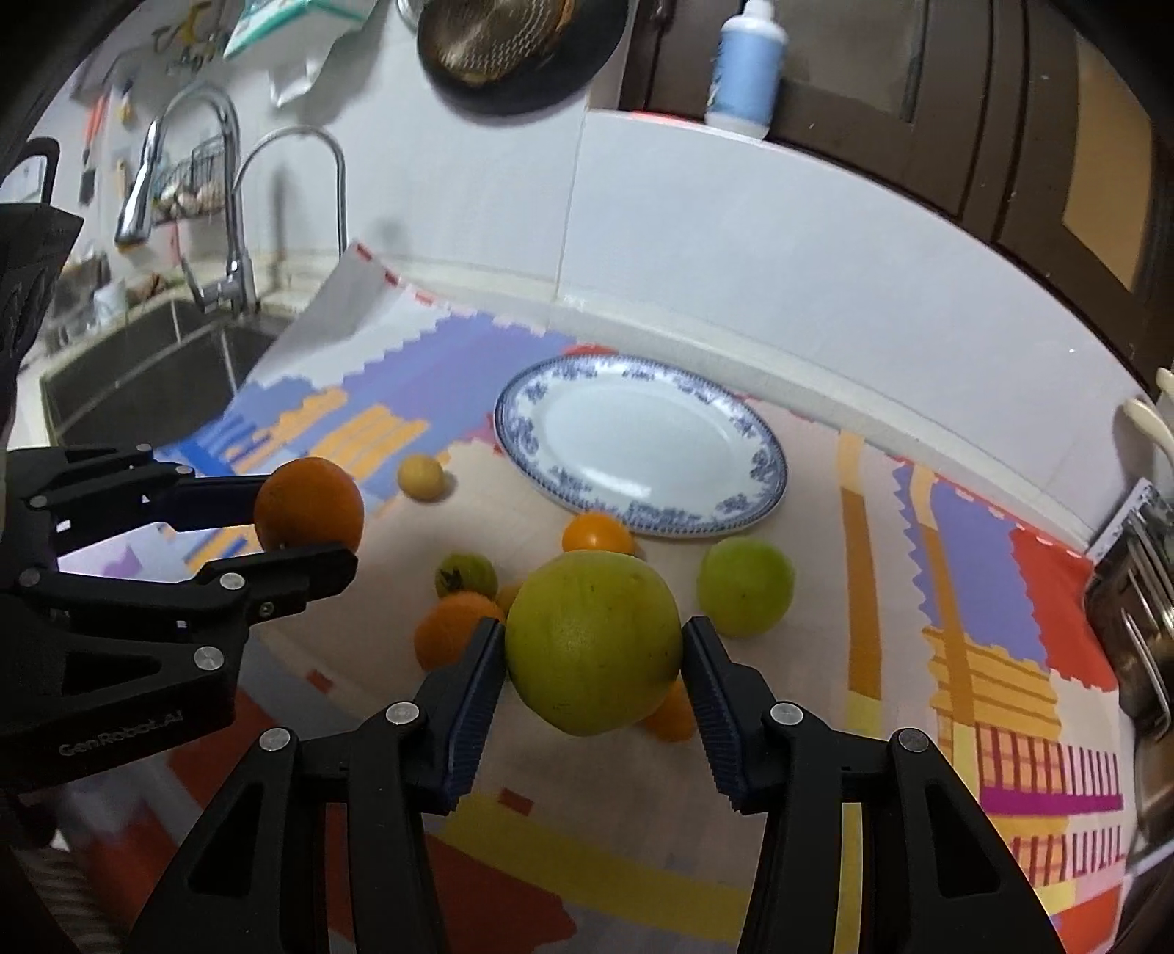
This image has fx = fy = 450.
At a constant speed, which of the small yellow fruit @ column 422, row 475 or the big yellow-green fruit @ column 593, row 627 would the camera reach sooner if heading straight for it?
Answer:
the big yellow-green fruit
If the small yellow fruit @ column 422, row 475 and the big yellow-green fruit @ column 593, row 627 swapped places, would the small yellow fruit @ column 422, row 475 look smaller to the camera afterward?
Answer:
no
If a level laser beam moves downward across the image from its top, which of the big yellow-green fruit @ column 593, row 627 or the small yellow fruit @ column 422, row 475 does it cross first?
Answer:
the small yellow fruit
